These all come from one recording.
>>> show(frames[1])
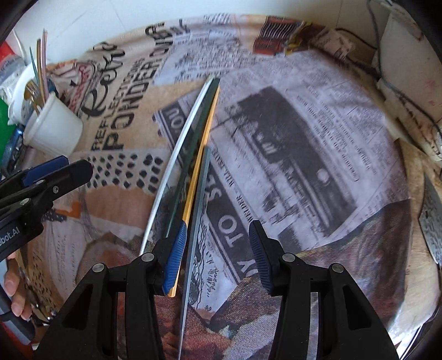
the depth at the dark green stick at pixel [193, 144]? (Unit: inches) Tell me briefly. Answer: Looks like 6.6 in.
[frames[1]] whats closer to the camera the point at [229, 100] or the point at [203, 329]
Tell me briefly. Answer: the point at [203, 329]
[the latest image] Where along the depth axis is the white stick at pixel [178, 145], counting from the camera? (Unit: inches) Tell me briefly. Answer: Estimated at 6.6 in.
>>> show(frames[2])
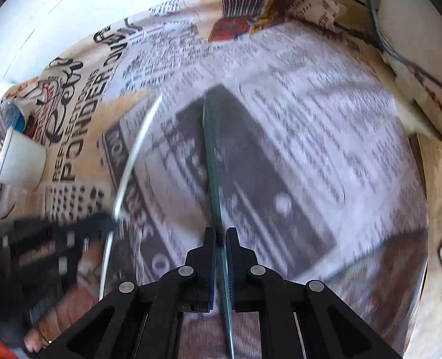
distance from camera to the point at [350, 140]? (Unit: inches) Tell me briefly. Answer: 4.9 in or so.
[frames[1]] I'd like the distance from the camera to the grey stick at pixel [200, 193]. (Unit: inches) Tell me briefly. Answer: Estimated at 6.0 in.
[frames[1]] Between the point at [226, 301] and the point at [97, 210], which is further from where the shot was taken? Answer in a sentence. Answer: That's the point at [97, 210].
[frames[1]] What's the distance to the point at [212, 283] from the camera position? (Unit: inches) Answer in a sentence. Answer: The point at [212, 283] sits about 5.1 in away.
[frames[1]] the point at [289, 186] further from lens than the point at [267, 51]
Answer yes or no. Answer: no
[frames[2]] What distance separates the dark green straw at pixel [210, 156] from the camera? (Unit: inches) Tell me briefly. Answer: Roughly 5.6 in.
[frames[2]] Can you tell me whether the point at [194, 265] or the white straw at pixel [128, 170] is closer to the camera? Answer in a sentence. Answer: That's the point at [194, 265].
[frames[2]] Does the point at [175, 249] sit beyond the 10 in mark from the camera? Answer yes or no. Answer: no
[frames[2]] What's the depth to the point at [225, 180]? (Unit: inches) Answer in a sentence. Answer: It's 5.4 in away.
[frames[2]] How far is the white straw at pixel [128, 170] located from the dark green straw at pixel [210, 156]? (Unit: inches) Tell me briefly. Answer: Looks like 3.2 in.
